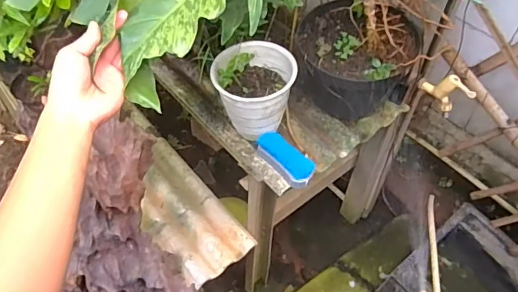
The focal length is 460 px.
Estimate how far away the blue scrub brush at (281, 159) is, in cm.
101.6
